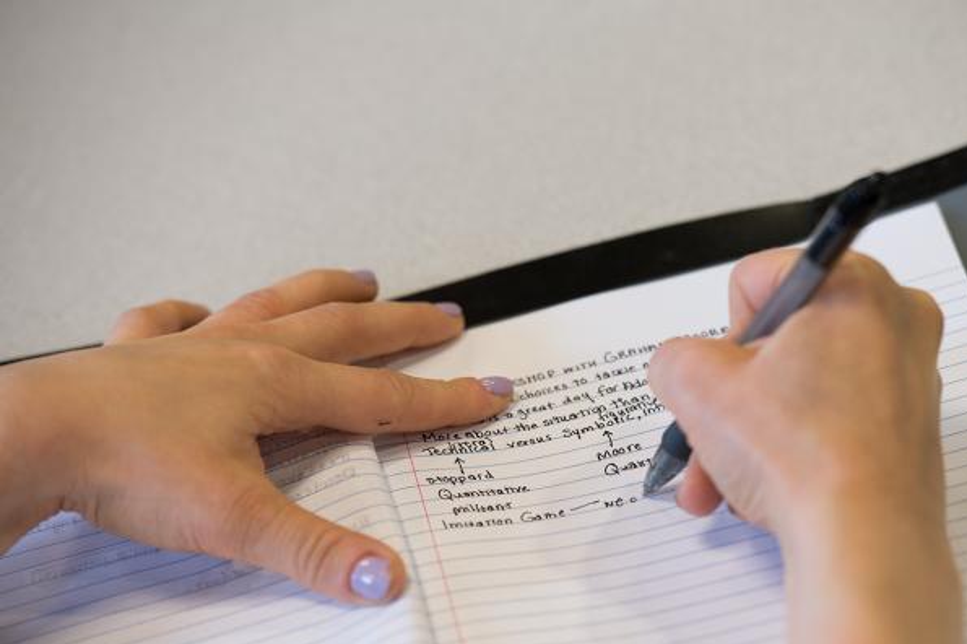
Question: How long does the black ballpoint pen at pixel column 787, row 300 measure from end to end? Use a full sentence.
Answer: Based on the photo, the length of the black ballpoint pen at pixel column 787, row 300 is estimated at 0.130 m.

